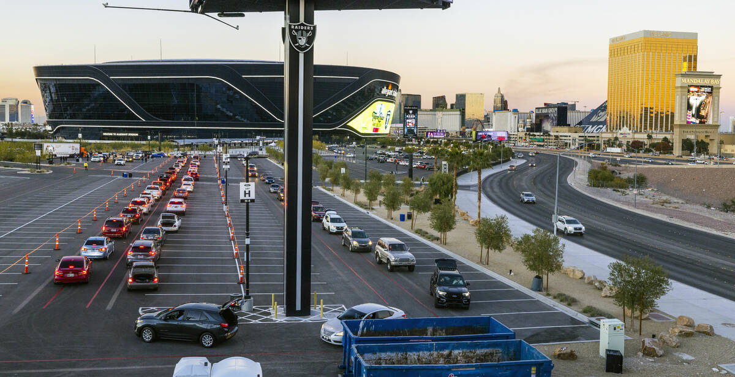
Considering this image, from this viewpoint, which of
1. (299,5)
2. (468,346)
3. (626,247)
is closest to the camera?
(468,346)

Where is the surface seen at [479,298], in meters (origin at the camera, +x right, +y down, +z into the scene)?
(5.75, 5.61, 29.72)

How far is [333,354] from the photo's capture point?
806 inches

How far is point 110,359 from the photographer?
1900 centimetres

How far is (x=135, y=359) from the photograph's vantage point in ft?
62.6

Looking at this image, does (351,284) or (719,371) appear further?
(351,284)

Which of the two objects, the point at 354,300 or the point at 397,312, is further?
the point at 354,300

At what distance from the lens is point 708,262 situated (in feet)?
138

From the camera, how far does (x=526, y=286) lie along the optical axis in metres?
32.6

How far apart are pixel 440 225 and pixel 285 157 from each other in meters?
21.3

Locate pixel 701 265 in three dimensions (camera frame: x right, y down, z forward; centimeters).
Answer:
(2358, 540, 4097)

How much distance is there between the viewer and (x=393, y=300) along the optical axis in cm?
2814

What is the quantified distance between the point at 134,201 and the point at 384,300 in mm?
34768

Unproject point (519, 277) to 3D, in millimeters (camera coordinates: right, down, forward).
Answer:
(9124, 5346, 34938)

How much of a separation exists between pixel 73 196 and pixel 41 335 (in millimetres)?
49890

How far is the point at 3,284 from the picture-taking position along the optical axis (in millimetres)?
28625

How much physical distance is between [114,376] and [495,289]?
66.7 feet

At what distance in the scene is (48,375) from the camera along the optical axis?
17.5 meters

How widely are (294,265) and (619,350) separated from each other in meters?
13.3

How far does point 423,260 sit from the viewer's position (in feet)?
129

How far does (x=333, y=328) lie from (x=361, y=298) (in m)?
7.09

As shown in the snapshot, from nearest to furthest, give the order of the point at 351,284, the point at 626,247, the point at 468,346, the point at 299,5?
1. the point at 468,346
2. the point at 299,5
3. the point at 351,284
4. the point at 626,247

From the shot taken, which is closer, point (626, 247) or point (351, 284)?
point (351, 284)
